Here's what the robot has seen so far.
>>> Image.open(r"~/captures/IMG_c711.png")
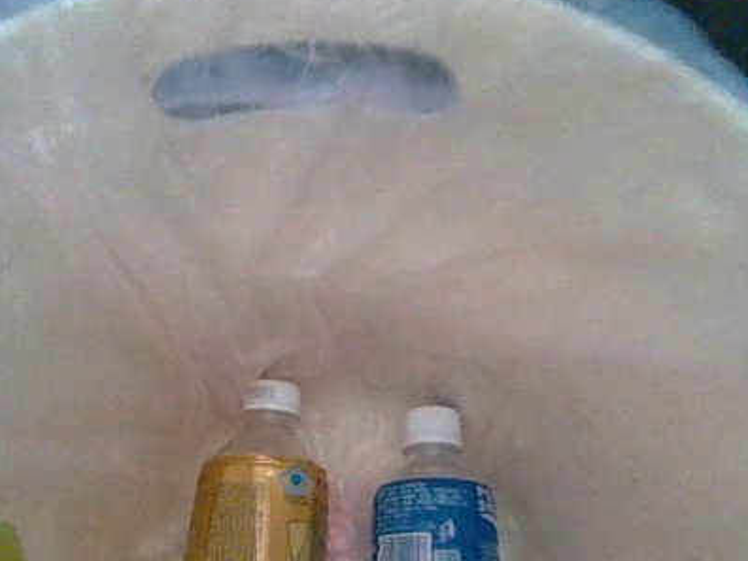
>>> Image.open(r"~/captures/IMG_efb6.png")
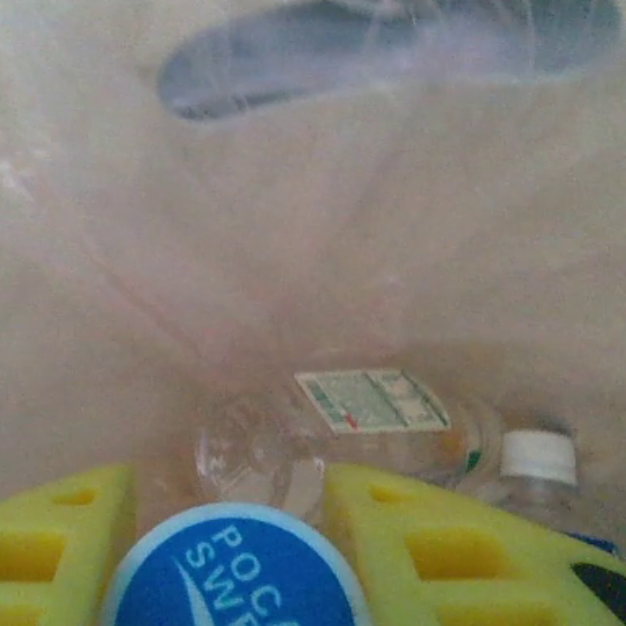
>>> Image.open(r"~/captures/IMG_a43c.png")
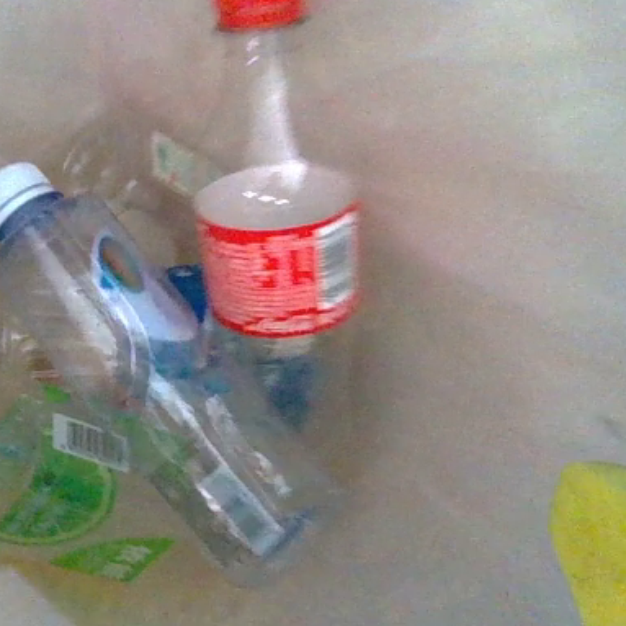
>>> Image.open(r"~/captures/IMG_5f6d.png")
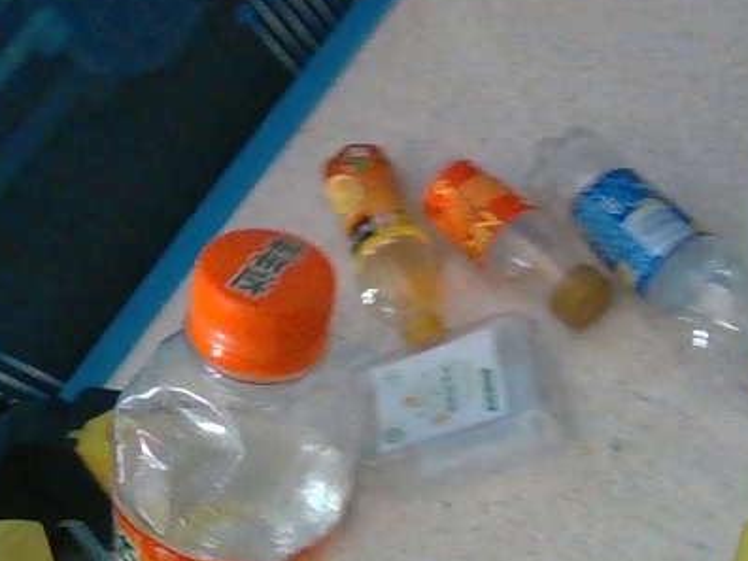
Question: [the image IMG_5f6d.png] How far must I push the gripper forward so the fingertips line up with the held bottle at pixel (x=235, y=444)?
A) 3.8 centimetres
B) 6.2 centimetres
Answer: B)

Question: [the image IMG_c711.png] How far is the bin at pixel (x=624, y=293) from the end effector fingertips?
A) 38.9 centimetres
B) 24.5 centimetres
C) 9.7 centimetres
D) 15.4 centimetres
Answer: D)

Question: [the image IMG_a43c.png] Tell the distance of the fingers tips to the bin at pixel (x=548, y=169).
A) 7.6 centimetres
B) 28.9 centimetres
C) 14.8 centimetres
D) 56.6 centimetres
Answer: C)

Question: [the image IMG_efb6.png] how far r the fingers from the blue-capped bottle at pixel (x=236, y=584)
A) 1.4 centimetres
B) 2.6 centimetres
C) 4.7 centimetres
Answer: B)

